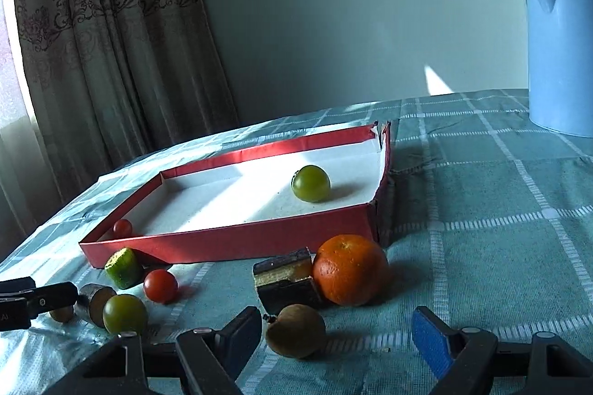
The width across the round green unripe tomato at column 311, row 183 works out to 1.4 in.
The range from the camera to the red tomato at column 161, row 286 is 9.2 in.
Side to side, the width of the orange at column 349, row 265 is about 1.6 in.
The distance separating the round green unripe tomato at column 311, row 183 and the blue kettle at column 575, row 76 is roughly 14.0 in.
